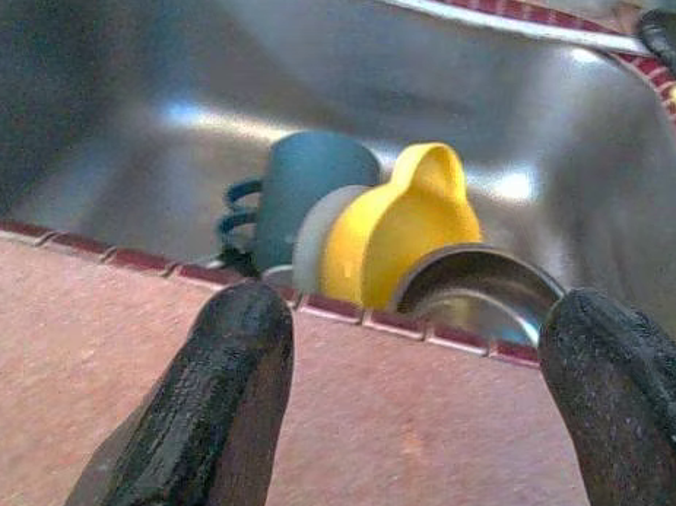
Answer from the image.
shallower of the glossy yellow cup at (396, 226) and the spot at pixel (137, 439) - The spot at pixel (137, 439).
